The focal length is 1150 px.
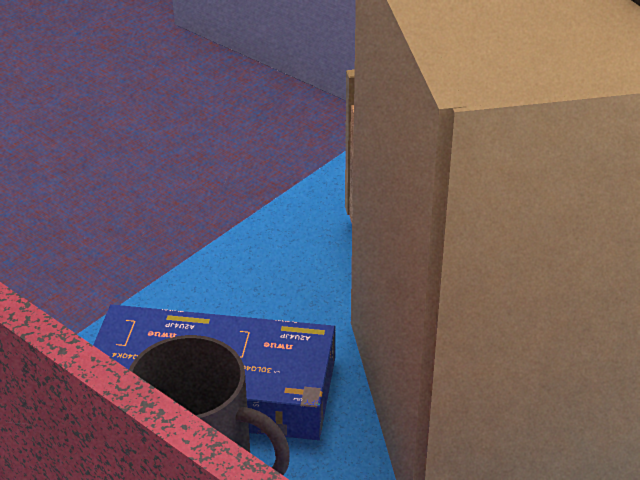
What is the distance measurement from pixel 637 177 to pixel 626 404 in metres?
0.189

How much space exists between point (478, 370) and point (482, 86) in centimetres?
19.3

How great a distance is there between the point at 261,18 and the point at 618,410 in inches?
71.21

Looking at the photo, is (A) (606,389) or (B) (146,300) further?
(B) (146,300)

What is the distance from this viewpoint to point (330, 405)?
89.1cm

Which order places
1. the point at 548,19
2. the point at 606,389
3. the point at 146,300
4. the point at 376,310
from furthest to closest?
the point at 146,300 → the point at 376,310 → the point at 606,389 → the point at 548,19

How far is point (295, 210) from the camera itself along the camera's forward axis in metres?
1.085

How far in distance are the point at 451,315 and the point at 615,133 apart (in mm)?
144

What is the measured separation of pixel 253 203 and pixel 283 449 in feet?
4.486

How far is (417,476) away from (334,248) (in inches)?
12.46

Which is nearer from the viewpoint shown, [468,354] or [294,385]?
[468,354]

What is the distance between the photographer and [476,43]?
638mm

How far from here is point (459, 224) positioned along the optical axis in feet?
2.070

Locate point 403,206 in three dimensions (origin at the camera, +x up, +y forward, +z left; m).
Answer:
(0.020, 0.698, -0.051)

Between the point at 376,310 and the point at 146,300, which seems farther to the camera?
the point at 146,300

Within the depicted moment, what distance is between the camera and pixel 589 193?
633 millimetres

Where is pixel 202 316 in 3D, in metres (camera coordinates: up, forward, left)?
(-0.061, 0.916, 0.094)

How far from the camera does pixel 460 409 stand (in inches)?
28.64

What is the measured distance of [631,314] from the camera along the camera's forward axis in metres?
0.700

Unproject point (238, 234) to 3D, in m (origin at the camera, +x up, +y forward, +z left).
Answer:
(0.005, 1.057, 0.075)

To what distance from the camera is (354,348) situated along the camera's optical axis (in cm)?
94.0

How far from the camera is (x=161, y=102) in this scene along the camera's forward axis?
2.393 metres

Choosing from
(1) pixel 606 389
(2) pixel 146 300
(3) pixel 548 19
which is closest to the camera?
(3) pixel 548 19
